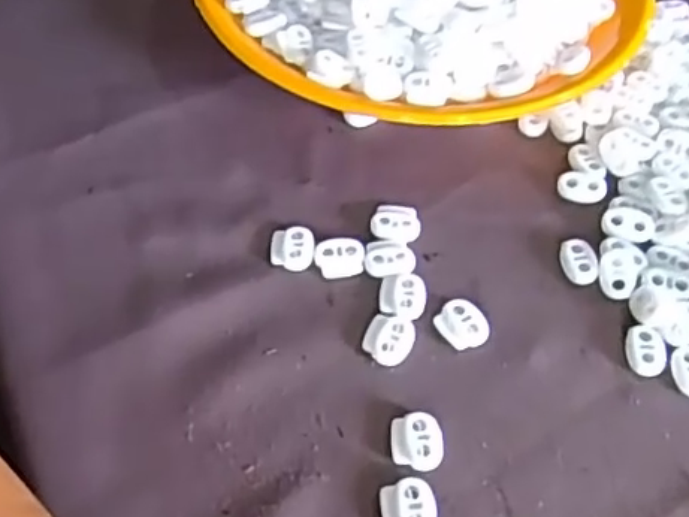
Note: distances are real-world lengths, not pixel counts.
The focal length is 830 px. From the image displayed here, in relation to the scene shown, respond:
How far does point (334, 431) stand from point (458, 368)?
58 millimetres

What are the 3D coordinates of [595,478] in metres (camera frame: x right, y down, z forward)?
(0.094, 0.082, 0.316)

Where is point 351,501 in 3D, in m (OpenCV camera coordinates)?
(0.003, 0.087, 0.306)

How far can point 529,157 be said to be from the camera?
41.8 centimetres

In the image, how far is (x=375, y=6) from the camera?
400 millimetres

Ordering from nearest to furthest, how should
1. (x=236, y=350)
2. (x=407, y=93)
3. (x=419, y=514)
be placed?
(x=419, y=514)
(x=236, y=350)
(x=407, y=93)

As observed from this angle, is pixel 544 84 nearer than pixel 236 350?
No

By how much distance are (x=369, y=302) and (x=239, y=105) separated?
5.35 inches

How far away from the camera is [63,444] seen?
0.315 metres

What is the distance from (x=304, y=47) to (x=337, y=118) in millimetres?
40

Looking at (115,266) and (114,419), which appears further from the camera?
(115,266)

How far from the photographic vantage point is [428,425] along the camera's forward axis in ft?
1.044

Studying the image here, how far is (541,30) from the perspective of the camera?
1.365 ft

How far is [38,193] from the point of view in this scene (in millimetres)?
385

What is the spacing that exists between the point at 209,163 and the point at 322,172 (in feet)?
0.178

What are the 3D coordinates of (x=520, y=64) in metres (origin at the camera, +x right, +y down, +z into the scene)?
(0.086, -0.095, 0.405)

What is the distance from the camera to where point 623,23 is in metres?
0.431

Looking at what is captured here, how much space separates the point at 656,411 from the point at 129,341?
21.3cm

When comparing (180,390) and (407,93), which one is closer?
(180,390)

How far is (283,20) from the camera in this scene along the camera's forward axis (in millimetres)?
414

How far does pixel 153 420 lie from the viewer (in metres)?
0.321

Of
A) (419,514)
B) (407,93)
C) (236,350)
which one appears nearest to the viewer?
(419,514)

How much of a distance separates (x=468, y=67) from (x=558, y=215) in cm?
8.3
